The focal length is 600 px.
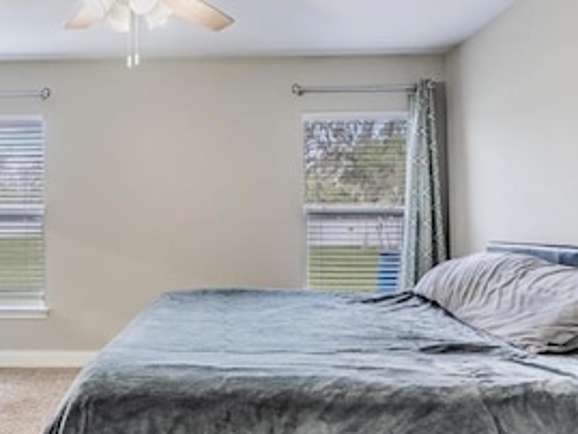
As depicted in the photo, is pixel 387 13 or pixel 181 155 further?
pixel 181 155

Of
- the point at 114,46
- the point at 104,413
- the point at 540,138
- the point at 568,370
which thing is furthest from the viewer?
the point at 114,46

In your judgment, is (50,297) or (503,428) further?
(50,297)

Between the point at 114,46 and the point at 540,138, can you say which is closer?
the point at 540,138

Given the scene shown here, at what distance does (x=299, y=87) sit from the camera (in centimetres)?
472

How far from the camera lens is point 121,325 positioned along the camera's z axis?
4607mm

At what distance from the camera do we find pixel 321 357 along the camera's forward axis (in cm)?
187

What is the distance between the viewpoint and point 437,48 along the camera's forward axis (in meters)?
4.75

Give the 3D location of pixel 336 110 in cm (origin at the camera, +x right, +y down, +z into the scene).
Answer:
(34, -82, 477)

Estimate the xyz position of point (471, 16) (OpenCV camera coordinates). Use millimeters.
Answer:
(1122, -1268, 4045)

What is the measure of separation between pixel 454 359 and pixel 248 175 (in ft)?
9.85

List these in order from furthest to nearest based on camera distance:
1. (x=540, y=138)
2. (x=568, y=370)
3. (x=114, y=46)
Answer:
(x=114, y=46) → (x=540, y=138) → (x=568, y=370)

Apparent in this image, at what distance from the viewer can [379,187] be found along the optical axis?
484 cm

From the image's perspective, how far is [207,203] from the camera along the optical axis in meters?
4.67

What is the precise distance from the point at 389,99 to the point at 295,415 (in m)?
3.67

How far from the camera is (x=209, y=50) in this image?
4469 mm

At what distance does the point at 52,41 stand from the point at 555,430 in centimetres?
391

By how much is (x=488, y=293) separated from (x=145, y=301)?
279 cm

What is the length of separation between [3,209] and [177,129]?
156cm

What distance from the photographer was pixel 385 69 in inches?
189

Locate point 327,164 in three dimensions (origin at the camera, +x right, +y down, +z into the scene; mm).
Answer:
(272, -407, 4792)

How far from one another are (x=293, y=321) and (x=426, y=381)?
40.4 inches

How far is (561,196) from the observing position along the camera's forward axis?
10.9 ft
